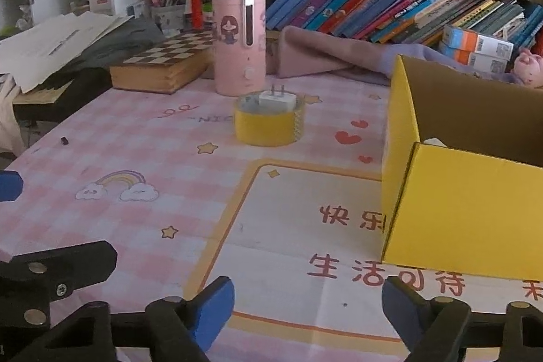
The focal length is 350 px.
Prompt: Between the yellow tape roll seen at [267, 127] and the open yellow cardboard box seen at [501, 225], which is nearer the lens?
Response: open yellow cardboard box

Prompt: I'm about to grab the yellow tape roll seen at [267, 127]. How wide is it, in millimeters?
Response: 83

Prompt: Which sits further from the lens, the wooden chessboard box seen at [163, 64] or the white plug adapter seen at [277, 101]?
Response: wooden chessboard box

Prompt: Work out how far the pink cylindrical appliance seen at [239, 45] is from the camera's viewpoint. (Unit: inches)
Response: 18.9

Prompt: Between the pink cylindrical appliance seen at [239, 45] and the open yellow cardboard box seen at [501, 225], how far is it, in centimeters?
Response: 42.6

